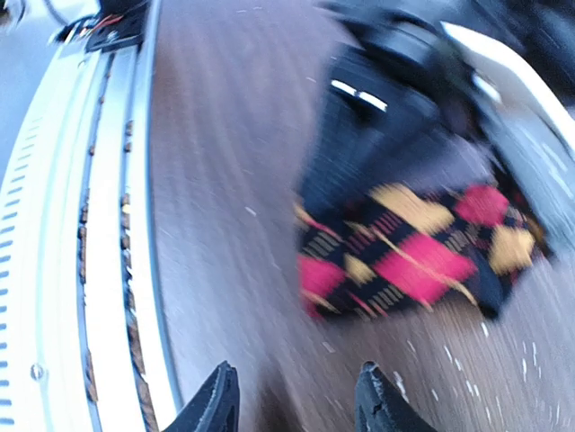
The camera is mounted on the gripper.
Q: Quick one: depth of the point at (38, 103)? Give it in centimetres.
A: About 20.9cm.
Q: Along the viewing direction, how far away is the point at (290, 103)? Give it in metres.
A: I'd estimate 0.223m.
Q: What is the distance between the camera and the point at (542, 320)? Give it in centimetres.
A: The point at (542, 320) sits about 14.9cm away.
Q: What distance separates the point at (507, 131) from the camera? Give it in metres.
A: 0.086m from the camera.
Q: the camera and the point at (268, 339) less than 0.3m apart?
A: yes
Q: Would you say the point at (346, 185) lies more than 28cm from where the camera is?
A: no
